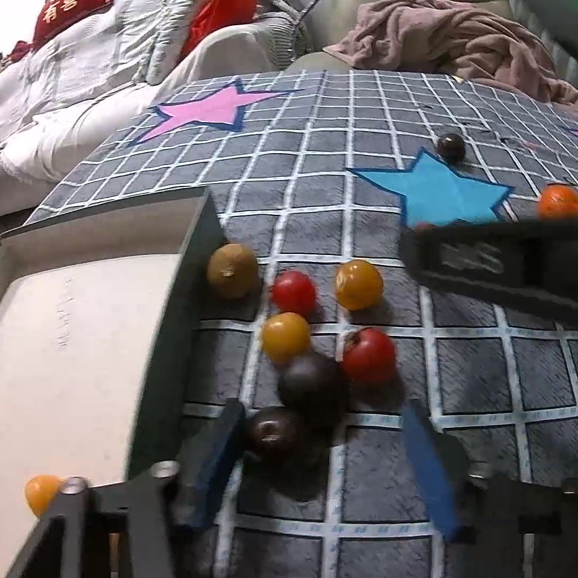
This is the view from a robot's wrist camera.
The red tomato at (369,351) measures 2.0cm across.
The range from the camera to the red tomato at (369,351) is 12.0cm.
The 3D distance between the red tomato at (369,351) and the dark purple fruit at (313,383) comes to 2.4cm.
